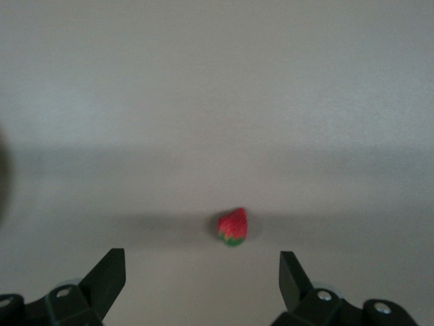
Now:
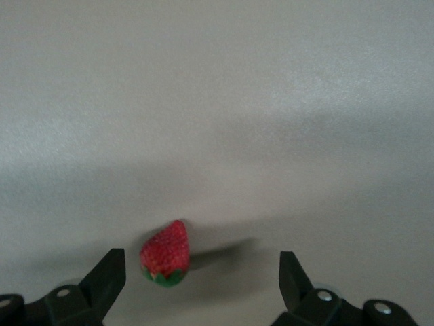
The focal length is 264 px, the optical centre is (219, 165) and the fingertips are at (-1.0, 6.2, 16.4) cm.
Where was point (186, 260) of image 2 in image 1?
[245, 232]
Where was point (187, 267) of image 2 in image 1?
[245, 237]
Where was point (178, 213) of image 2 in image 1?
[240, 203]
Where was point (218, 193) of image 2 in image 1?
[269, 194]
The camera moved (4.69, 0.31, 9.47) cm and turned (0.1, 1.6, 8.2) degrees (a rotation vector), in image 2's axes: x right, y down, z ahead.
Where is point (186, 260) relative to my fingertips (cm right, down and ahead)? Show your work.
Match in image 1: (245, 232)
Lens distortion: small
With the camera's turn undone = (245, 232) rotated by (-0.1, -1.6, -8.2) degrees = (247, 228)
Parallax in x = 247 - 186 = 61 px
Pixels from centre = 247 - 219 = 28 px
Depth = (focal length × move right - pixels from centre × move ahead) / parallax = (264 × 4.69 - 28 × 9.47) / 61 = (1238.16 - 265.16) / 61 = 973 / 61 = 16.0 cm
Right of the camera = (x - centre x) × depth / focal length = (186 - 219) × 16.0 / 264 = -2.0 cm
Down from the camera = (y - centre y) × depth / focal length = (260 - 165) × 16.0 / 264 = 5.8 cm
From the fingertips = (right, down, depth) - fingertips = (-2.0, 5.8, 16.0) - (-1.0, 6.2, 16.4) = (-1.0, -0.4, -0.4) cm
Between the fingers? yes
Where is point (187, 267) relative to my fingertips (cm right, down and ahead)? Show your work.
Match in image 1: (245, 237)
Lens distortion: small
With the camera's turn undone = (245, 237) rotated by (-0.1, -1.6, -8.2) degrees = (248, 233)
Parallax in x = 248 - 187 = 61 px
Pixels from centre = 248 - 219 = 29 px
Depth = (focal length × move right - pixels from centre × move ahead) / parallax = (264 × 4.69 - 29 × 9.47) / 61 = (1238.16 - 274.63) / 61 = 963.53 / 61 = 15.8 cm
Right of the camera = (x - centre x) × depth / focal length = (187 - 219) × 15.8 / 264 = -1.9 cm
Down from the camera = (y - centre y) × depth / focal length = (267 - 165) × 15.8 / 264 = 6.1 cm
From the fingertips = (right, down, depth) - fingertips = (-1.9, 6.1, 15.8) - (-1.0, 6.2, 16.4) = (-0.9, -0.1, -0.6) cm
Between the fingers? yes
